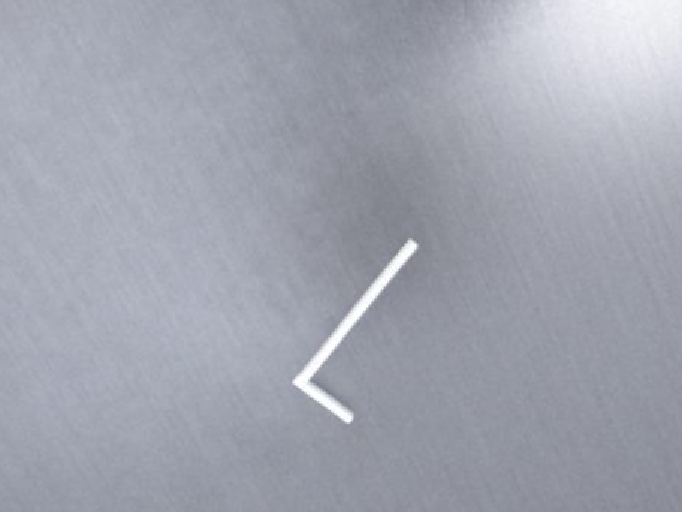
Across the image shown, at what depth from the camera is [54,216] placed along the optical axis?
0.791 feet

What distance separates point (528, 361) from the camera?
0.803 ft

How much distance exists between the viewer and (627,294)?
0.238m

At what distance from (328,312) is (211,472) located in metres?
0.063

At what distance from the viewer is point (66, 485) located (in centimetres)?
26.1

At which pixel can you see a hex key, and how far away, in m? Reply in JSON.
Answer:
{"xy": [344, 330], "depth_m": 0.242}

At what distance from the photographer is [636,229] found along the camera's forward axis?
0.234m

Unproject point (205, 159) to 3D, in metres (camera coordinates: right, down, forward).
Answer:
(-0.038, -0.027, 0.235)

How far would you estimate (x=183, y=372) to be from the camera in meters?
0.250

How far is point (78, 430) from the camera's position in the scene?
0.841ft

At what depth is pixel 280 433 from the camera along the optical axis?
0.832ft

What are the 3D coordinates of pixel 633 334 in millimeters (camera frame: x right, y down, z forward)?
(88, 24, 241)
